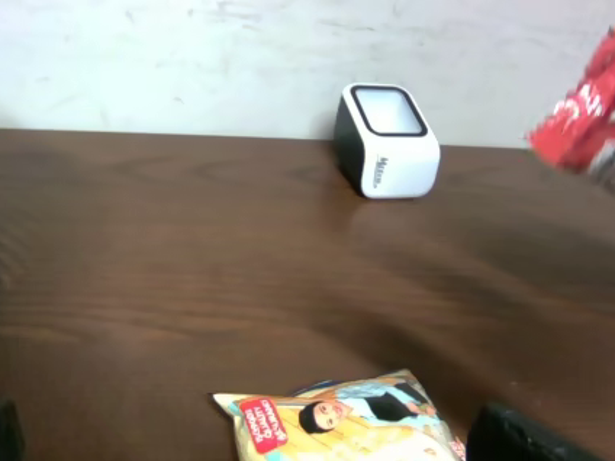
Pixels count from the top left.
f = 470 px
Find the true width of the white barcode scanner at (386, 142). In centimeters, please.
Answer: 11.3 cm
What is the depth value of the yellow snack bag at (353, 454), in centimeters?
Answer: 24.9 cm
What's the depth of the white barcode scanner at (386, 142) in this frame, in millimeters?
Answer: 475 mm
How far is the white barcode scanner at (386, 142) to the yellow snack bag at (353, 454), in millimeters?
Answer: 329 mm
